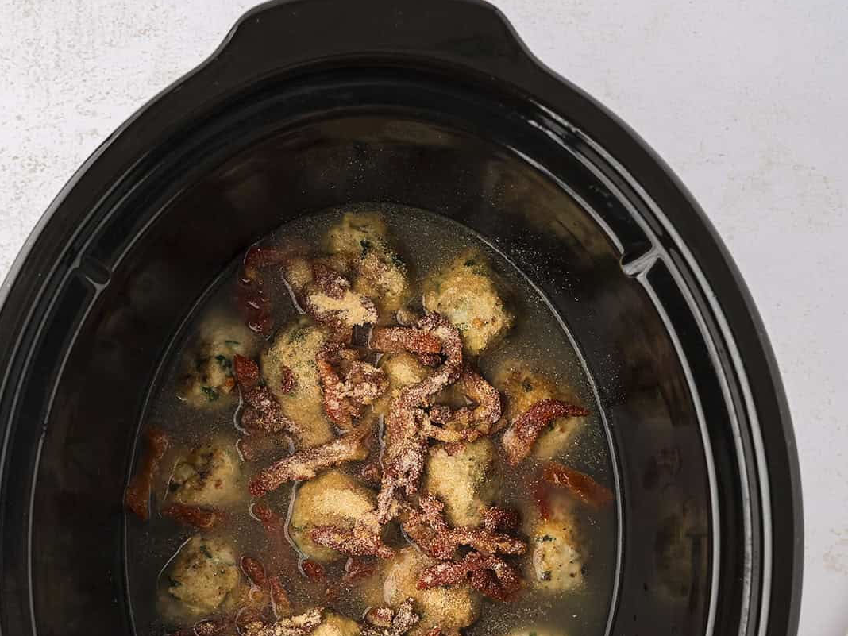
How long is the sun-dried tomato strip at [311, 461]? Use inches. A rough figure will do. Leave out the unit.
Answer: 2
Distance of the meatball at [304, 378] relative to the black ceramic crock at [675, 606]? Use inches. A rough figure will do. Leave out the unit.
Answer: 6
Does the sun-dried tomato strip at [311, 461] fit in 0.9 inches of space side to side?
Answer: yes
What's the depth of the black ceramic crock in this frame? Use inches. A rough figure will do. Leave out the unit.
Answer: 21
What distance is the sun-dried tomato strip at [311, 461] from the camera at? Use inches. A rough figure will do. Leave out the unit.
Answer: 22
